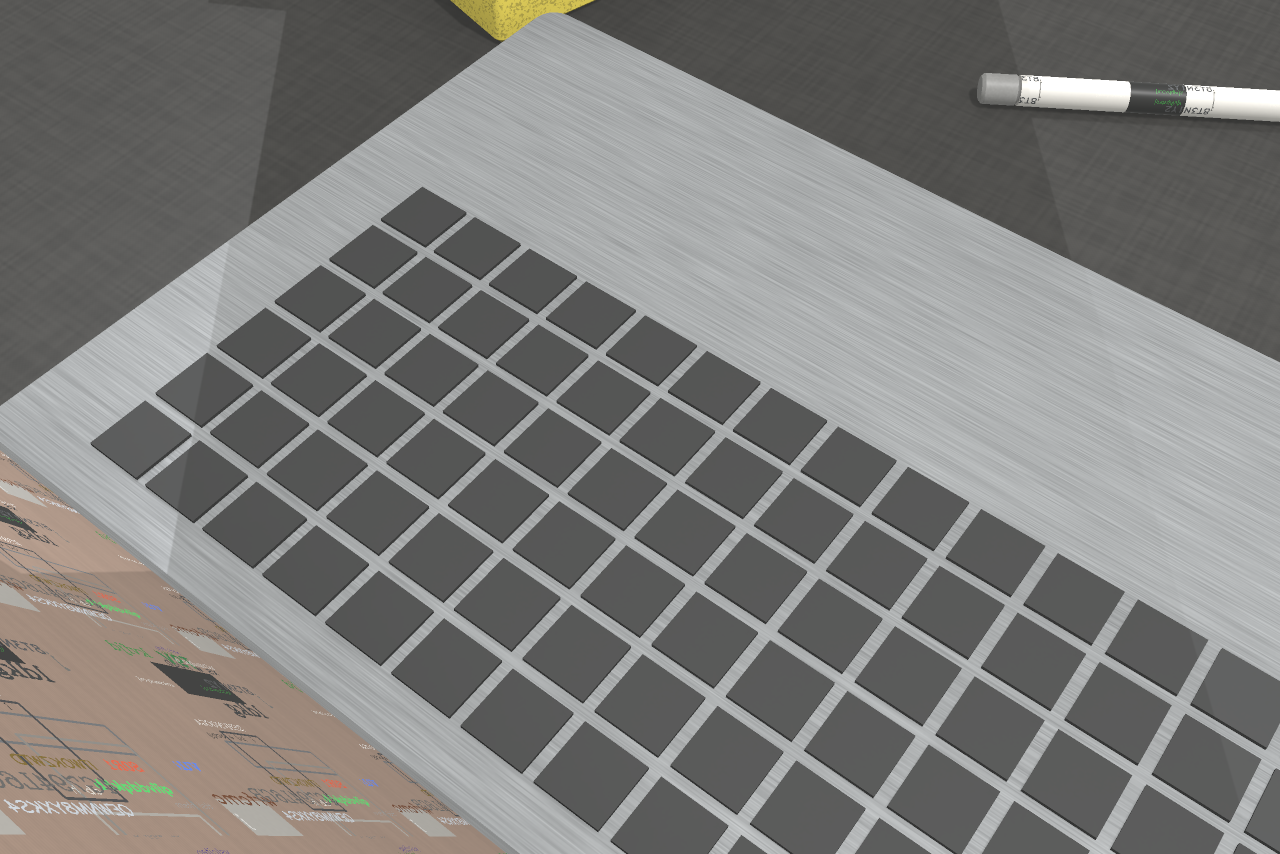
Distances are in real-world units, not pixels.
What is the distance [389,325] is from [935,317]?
0.450 ft

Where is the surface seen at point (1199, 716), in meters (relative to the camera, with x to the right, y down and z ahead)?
(0.114, 0.059, 0.271)

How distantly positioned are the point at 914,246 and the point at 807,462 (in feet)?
0.26

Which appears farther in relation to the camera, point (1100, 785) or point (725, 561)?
point (725, 561)

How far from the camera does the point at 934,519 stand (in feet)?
0.98

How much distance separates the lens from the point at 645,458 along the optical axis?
30.8cm

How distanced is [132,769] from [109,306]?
21.6 cm

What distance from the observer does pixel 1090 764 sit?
263 millimetres

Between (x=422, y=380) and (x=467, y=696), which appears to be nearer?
(x=467, y=696)

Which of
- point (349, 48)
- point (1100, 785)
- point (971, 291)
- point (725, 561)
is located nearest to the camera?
point (1100, 785)

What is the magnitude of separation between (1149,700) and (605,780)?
0.368 ft

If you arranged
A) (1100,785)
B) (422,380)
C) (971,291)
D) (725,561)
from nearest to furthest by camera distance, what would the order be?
(1100,785) → (725,561) → (422,380) → (971,291)

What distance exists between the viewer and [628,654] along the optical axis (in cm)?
27.7

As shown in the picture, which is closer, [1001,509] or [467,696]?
[467,696]

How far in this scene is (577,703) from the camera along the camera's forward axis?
27.0cm

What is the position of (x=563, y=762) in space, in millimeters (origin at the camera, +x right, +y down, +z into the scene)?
(-15, 66, 261)

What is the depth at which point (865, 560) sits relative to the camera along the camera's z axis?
29.1 centimetres

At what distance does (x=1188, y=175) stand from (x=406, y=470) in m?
0.24

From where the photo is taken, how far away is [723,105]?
0.39 metres

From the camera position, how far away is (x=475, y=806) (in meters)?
0.26

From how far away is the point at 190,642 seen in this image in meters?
0.24

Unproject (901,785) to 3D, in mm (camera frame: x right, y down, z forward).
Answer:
(51, 70, 259)

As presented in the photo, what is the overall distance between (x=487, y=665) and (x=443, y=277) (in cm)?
11.2
